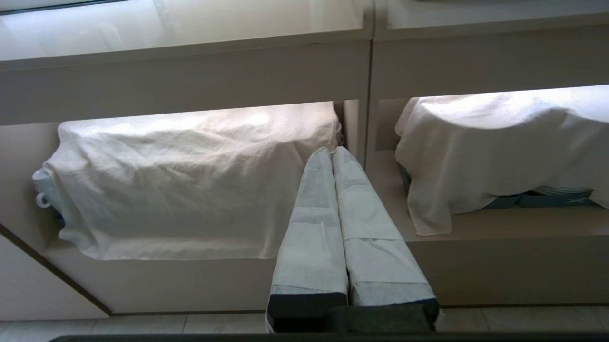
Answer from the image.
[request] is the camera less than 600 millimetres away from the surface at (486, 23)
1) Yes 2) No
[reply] 1)
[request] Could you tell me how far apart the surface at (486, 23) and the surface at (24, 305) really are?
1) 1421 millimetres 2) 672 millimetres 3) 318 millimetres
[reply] 1)
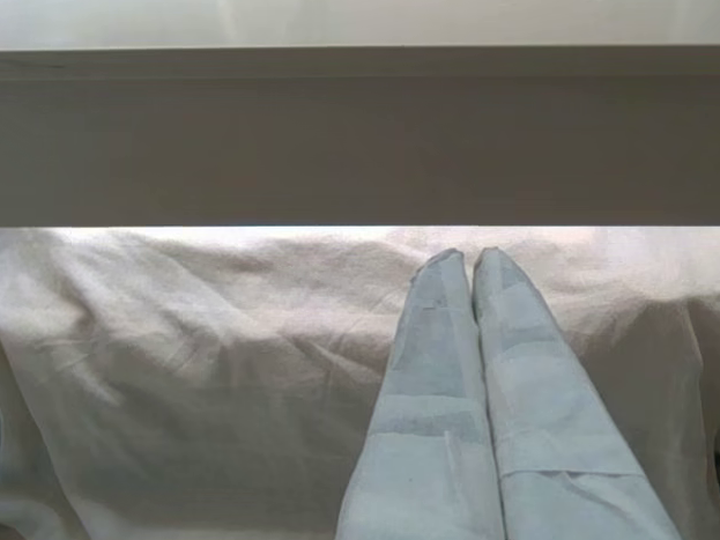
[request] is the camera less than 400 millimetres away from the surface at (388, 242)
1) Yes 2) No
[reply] 2)
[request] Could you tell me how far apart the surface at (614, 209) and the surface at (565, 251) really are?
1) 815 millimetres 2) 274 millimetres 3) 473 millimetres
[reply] 2)
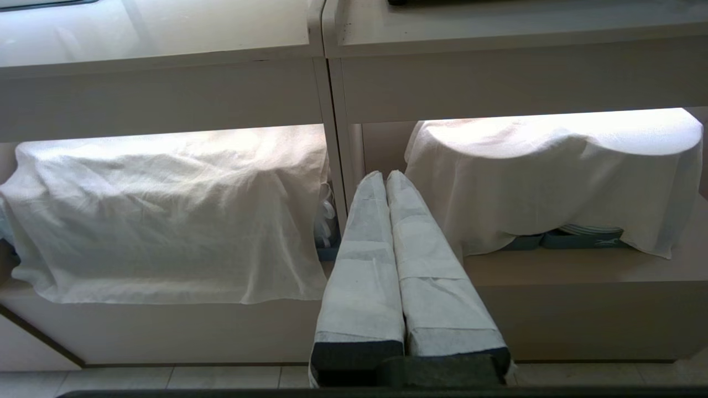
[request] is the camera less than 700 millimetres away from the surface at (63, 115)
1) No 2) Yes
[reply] 2)
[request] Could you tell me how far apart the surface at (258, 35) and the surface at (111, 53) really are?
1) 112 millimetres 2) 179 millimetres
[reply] 2)
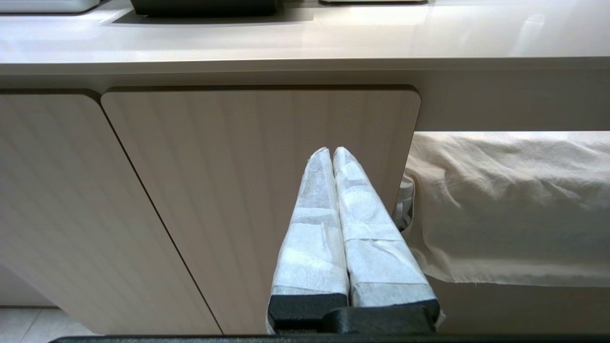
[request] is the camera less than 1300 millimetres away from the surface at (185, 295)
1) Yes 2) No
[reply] 1)
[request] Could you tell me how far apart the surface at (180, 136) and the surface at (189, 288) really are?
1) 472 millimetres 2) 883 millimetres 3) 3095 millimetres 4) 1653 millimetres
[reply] 1)
